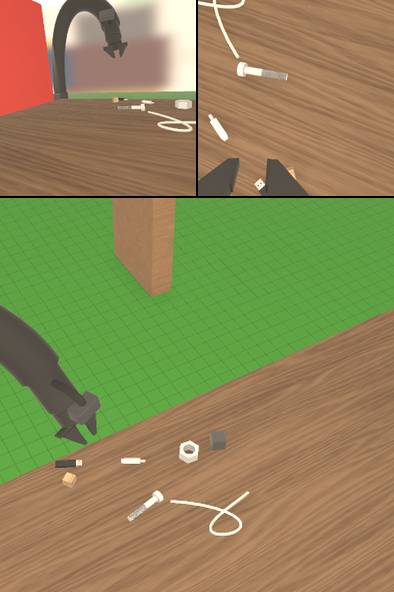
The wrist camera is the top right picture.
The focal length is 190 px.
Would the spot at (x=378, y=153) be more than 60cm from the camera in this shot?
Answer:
No.
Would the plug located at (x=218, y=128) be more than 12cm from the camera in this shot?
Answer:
Yes.
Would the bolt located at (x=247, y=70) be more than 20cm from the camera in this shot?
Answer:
Yes.
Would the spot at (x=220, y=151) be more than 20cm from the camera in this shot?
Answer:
Yes.
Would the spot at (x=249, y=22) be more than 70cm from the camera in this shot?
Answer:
No.
